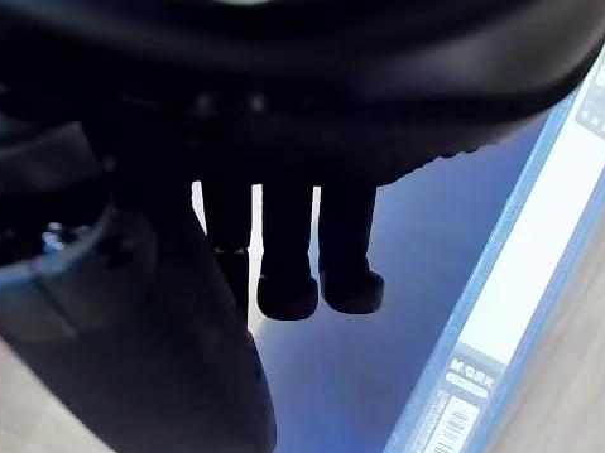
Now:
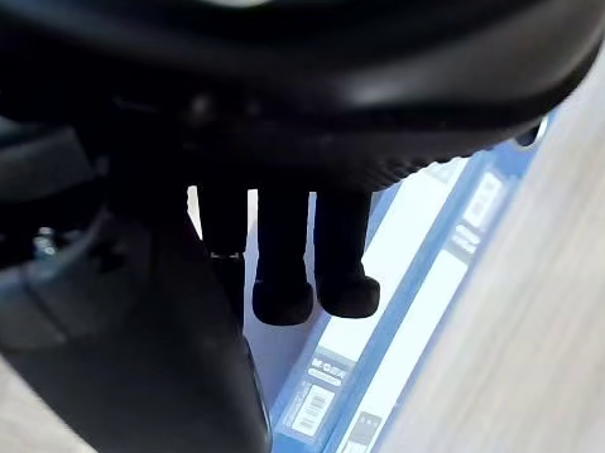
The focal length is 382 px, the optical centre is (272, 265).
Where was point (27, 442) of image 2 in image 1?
[69, 438]
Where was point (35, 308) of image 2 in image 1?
on the gripper
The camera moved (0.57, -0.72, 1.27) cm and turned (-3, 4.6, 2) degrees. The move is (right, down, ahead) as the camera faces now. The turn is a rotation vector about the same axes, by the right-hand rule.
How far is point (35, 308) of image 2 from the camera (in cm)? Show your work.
In image 1: it moves with the camera, so can't triangulate
Estimated depth ≈ 4.8 cm
